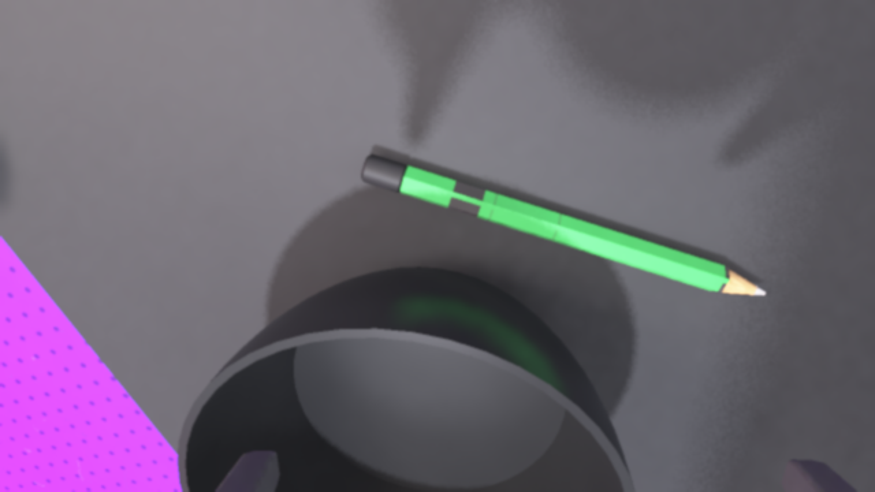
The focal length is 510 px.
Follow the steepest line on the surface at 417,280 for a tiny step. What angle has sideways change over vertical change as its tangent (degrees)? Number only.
14
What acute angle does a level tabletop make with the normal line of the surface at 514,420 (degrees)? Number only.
90
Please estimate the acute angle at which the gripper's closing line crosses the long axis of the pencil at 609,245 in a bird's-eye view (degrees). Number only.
16
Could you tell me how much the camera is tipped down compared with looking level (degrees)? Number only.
64
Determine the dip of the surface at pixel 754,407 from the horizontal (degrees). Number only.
0
